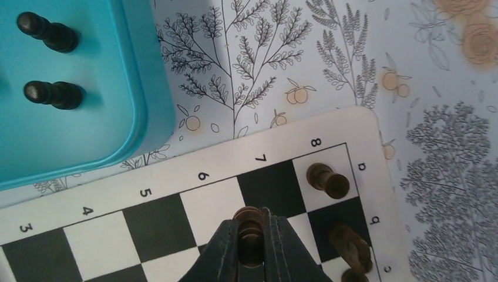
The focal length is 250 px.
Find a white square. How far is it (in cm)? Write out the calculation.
Position in the image: (99, 237)
Endpoints: (73, 255), (130, 236)
Size in the image = sqrt((130 - 73)**2 + (255 - 236)**2) = 60 px
Real size ~ 3.7 cm
Depth = focal length * real size / size in the image = 250 * 3.7 / 60 = 15.4 cm
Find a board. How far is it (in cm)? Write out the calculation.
Position in the image: (123, 228)
Endpoints: (54, 194), (393, 194)
Size in the image = 393 - 54 = 339 px
Real size ~ 21.7 cm
Depth = focal length * real size / size in the image = 250 * 21.7 / 339 = 16.0 cm
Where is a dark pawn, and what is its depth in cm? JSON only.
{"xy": [57, 35], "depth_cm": 13.4}
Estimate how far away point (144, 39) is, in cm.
11.9
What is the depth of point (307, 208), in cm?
16.4
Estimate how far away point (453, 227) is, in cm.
17.5
